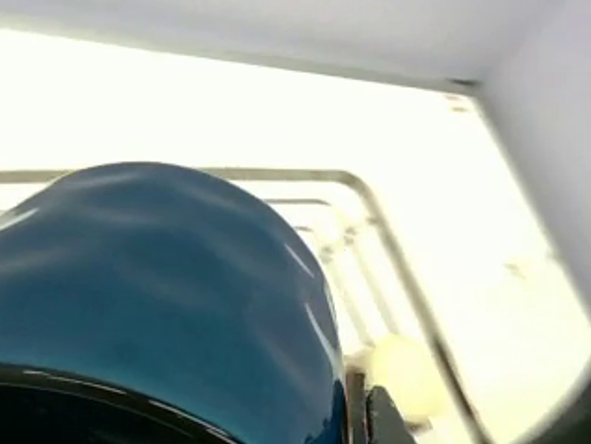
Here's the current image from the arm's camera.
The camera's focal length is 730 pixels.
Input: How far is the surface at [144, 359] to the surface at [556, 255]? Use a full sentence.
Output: The distance of the surface at [144, 359] from the surface at [556, 255] is about 84.0 cm.
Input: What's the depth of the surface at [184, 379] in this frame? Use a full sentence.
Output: Along the camera's viewing axis, the surface at [184, 379] is 9.8 cm out.
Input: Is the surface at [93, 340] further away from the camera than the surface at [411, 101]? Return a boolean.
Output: false
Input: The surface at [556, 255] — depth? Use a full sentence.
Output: The surface at [556, 255] has a depth from the camera of 86.6 cm.
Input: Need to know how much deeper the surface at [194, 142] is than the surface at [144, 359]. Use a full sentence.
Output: The difference in camera distance, the surface at [194, 142] minus the surface at [144, 359], is 55.6 cm.
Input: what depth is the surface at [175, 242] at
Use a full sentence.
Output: Relative to the camera, the surface at [175, 242] sits at a depth of 13.0 cm.
